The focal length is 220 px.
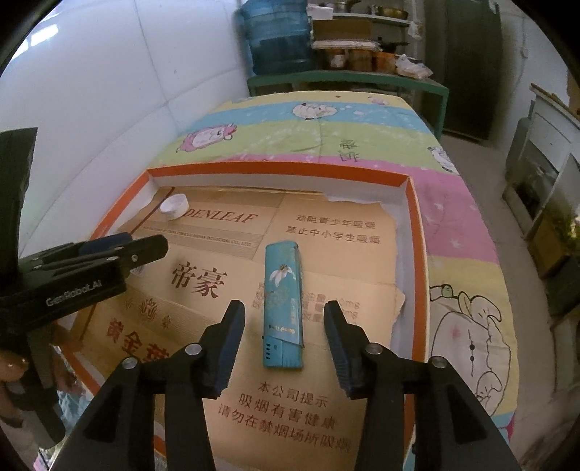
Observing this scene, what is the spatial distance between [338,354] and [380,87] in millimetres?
1842

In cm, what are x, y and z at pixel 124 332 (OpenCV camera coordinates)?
(-13.2, 7.0, 13.7)

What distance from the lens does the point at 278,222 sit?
186mm

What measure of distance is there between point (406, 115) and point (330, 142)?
0.221 meters

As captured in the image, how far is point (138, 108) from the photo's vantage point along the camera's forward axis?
292mm

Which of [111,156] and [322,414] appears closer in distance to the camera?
[322,414]

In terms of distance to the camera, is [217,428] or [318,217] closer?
[217,428]

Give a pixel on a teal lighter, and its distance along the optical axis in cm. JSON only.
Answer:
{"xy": [284, 303], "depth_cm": 12.7}

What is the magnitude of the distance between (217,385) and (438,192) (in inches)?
9.75

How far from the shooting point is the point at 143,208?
23.6 centimetres

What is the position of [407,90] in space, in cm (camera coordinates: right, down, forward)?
(96.1, -123.8, 124.8)

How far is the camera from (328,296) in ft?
0.453

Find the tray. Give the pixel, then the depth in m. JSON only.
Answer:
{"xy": [417, 232], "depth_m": 0.129}

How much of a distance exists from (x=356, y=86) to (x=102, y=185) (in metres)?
1.637

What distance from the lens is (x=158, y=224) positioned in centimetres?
20.6

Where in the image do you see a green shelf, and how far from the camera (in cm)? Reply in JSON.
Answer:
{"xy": [348, 78], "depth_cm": 63.5}

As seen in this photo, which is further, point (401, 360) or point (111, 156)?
point (111, 156)

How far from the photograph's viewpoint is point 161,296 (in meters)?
0.152

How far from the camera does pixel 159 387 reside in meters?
0.060

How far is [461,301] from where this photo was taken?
122mm

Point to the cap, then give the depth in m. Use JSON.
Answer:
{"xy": [174, 205], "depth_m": 0.206}

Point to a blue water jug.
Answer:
(277,36)
